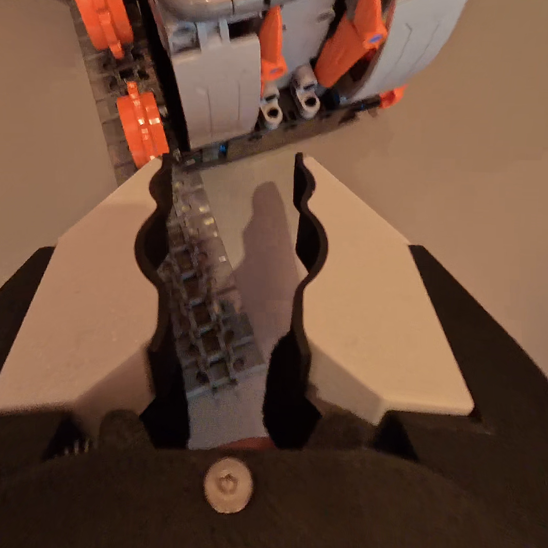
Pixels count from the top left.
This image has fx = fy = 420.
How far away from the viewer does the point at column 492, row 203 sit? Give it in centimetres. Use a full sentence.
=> Looking through the camera, the point at column 492, row 203 is about 20.9 cm away.
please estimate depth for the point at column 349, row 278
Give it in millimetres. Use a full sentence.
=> In camera coordinates, the point at column 349, row 278 has a depth of 87 mm.
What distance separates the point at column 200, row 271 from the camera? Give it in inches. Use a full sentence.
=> The depth of the point at column 200, row 271 is 7.3 in.
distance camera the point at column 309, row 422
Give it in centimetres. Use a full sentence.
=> The camera sees the point at column 309, row 422 at a depth of 18.8 cm.
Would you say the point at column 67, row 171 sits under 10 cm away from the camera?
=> No
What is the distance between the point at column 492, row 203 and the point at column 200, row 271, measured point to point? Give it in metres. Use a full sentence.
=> The distance of the point at column 492, row 203 from the point at column 200, row 271 is about 0.143 m.
